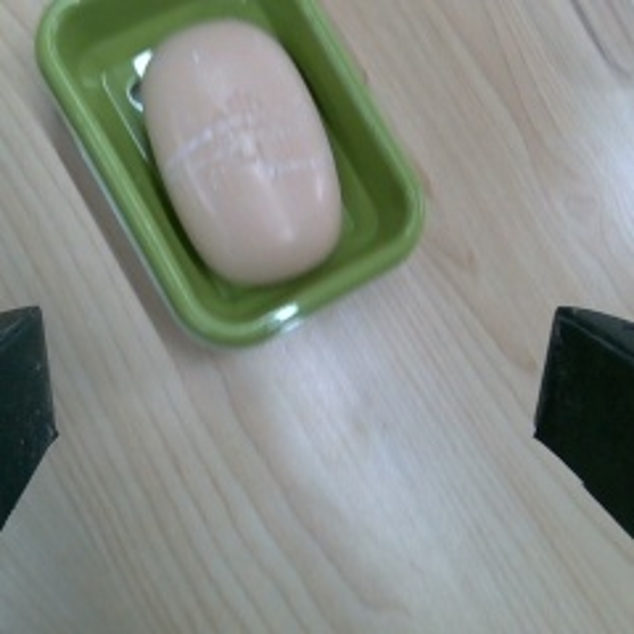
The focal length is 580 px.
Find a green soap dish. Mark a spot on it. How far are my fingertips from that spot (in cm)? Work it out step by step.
Where the fingertips would meet: at (308, 350), depth ≈ 11.2 cm
Green soap dish: at (99, 33), depth ≈ 20.1 cm
Ahead = object depth - fingertip depth = 20.1 - 11.2 = 8.9 cm
Right of the fingertips ≈ -6.6 cm
Down from the fingertips ≈ -10.6 cm
Total distance = √(ahead² + right² + down²) = √(8.9² + (-6.6)² + (-10.6)²) = 15.3 cm
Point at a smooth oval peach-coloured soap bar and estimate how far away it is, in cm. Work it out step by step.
Location: (233, 125)
Edge pixels: (164, 181), (319, 123)
Span in pixels = √((319 - 164)² + (181 - 123)²) = 165 px
Actual span ≈ 5.5 cm
Depth = focal length × actual span / span in pixels = 580 × 5.5 / 165 = 19.3 cm
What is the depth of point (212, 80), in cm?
18.6
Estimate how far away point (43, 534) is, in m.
0.199
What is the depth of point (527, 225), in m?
0.238
